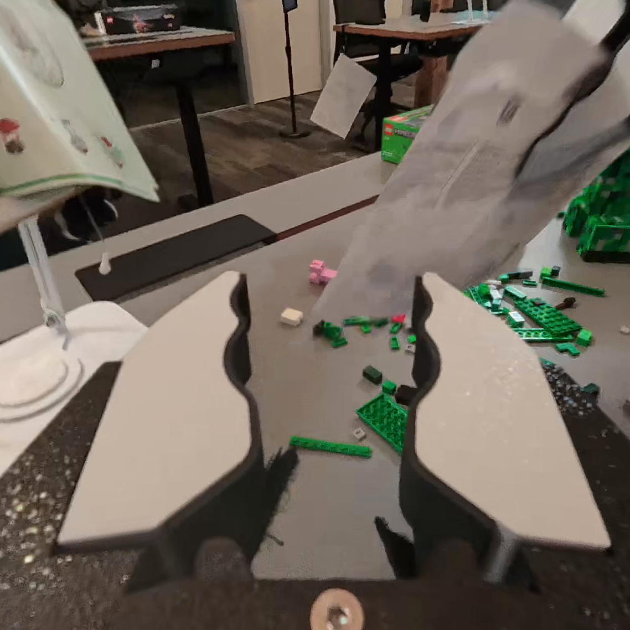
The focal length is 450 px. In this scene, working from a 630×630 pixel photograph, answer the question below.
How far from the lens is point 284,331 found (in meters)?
0.472

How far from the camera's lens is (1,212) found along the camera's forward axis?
0.337 meters

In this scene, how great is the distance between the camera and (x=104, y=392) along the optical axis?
0.282ft

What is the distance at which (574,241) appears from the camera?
1.941 ft

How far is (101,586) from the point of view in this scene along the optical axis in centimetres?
5.7

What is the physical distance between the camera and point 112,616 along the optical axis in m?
0.051

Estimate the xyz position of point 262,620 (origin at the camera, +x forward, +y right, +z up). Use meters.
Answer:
(0.050, -0.006, -0.034)

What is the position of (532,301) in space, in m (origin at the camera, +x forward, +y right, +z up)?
(0.480, 0.241, 0.014)

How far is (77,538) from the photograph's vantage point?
63 mm

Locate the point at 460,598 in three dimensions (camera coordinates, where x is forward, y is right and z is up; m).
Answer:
(0.051, 0.017, -0.033)

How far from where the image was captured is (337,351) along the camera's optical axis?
1.458 ft

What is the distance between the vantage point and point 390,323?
0.474 m
